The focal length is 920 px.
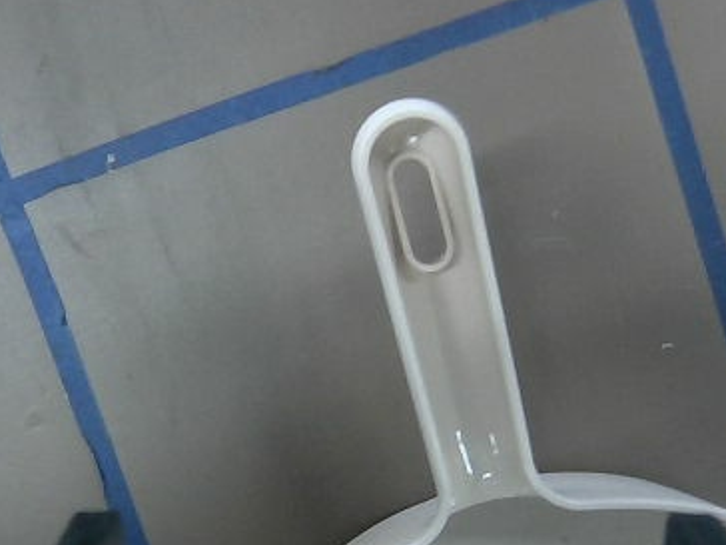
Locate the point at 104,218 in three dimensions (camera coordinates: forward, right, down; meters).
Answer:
(0.331, -0.093, -0.019)

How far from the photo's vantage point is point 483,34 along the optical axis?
33.3 centimetres

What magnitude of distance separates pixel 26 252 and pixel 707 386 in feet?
0.83

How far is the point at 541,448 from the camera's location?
33.9 centimetres

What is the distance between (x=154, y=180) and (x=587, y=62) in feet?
0.52

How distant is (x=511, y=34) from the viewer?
33.4 centimetres

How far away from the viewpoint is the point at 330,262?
33.5cm

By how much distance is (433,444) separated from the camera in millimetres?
338

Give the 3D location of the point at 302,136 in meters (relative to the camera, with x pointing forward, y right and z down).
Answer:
(0.333, -0.022, -0.048)

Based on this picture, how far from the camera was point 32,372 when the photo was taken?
33.2 centimetres

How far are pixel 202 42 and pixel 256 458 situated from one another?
0.495 ft

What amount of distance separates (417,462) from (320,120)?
12.9 centimetres

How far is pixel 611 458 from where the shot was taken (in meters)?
0.34

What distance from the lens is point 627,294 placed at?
1.110ft

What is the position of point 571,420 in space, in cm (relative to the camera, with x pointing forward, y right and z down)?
(33.9, 7.6, 5.4)

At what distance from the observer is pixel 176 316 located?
33.3 centimetres

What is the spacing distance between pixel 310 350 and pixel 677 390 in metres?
0.13

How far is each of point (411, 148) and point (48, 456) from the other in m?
0.17
